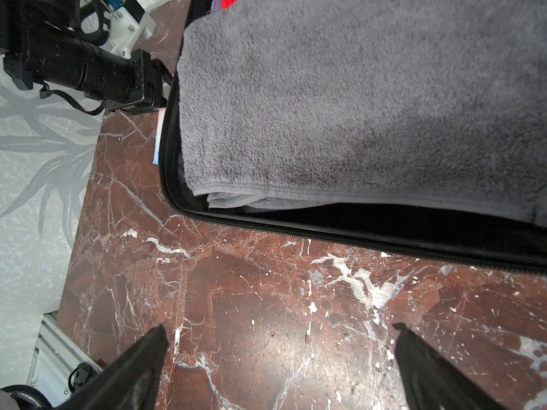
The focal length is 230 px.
Question: Depth to pixel column 183, row 172, please.
Answer: around 260 millimetres

Question: distance camera pixel column 444, row 310
Answer: around 202 millimetres

Question: What is the range offset of pixel column 195, row 28 behind pixel column 345, row 185?
Answer: around 87 millimetres

Question: Which is farther out, pixel column 184, row 126 or pixel column 449, row 32?
Answer: pixel column 184, row 126

Question: Report the depth value at pixel column 274, row 143.
Answer: around 182 millimetres

